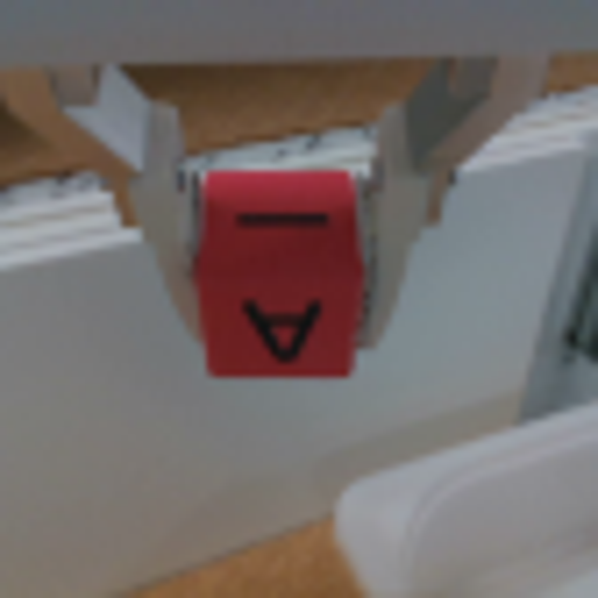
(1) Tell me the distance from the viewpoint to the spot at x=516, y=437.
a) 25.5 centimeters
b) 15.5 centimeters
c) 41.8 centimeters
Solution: c
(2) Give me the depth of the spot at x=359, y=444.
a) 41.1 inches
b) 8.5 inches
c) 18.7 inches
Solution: c
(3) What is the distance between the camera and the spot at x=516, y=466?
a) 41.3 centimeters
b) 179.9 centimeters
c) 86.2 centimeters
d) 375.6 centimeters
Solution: a
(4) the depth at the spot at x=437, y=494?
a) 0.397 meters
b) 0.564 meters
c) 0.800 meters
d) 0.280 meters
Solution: a
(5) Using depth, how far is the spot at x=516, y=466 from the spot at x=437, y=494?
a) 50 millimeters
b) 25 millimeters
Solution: a
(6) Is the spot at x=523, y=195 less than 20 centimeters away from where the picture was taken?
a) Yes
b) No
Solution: b
